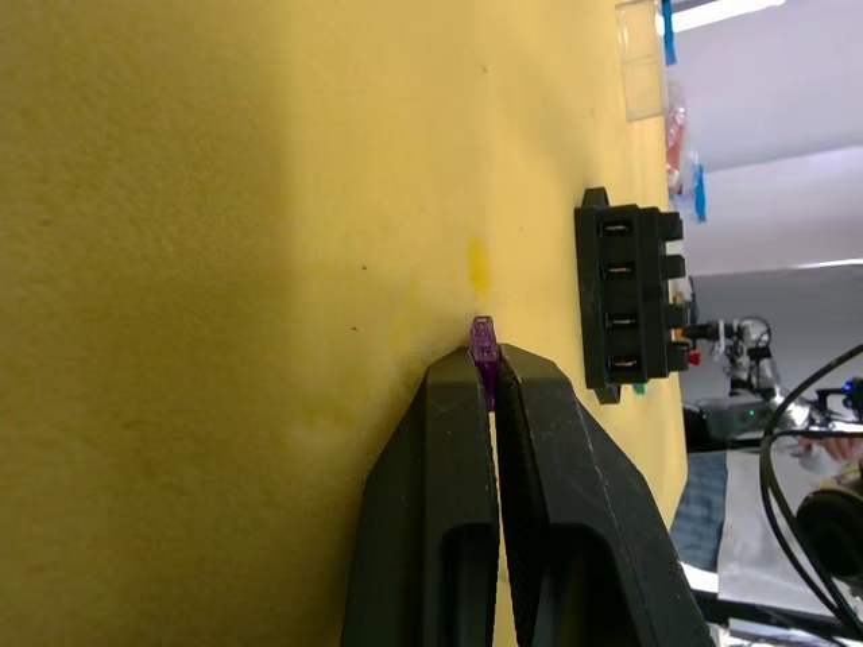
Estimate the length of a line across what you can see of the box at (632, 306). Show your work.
Real span ≈ 6.3 cm
Edges: (627, 205), (636, 384)
Span in pixels = √((636 − 627)² + (384 − 205)²) = 179 px
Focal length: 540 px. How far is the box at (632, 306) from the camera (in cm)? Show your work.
Distance = focal length × real span ÷ span in pixels = 540 × 6.3 ÷ 179 = 19.0 cm
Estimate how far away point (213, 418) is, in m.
0.06
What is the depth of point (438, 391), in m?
0.08
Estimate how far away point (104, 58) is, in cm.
5.5
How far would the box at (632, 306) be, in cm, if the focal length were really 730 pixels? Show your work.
Distance = focal length × real span ÷ span in pixels = 730 × 6.3 ÷ 179 = 25.7 cm
